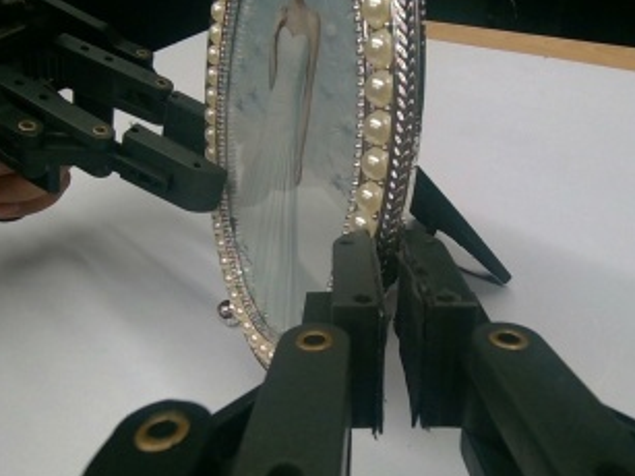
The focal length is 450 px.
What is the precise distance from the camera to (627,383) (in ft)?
0.52

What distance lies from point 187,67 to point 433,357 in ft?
1.56

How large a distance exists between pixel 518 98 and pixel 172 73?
338mm

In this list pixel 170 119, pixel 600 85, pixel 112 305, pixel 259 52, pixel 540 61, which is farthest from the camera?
pixel 540 61

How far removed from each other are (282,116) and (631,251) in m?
0.17

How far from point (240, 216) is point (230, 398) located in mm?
75

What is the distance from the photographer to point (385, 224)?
0.10 metres

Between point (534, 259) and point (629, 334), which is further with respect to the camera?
point (534, 259)

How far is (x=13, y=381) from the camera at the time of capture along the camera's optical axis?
21.1 centimetres

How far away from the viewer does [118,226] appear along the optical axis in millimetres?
289

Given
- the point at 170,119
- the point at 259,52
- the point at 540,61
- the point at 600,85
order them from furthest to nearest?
the point at 540,61
the point at 600,85
the point at 170,119
the point at 259,52

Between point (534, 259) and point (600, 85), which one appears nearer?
point (534, 259)

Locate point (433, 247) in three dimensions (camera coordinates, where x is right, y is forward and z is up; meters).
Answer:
(0.025, 0.095, -0.002)

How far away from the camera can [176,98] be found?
20.9 cm

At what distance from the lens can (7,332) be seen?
0.772ft

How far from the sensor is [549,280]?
200 mm

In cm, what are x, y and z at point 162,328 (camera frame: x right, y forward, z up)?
(-7.3, 21.9, -4.3)

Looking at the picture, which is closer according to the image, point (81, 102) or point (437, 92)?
point (81, 102)

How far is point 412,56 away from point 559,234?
16.6 centimetres

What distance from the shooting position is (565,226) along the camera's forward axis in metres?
0.22

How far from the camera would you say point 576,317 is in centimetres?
18.3

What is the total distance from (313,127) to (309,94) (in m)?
0.01

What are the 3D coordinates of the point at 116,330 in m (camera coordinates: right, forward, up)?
(-0.097, 0.224, -0.045)
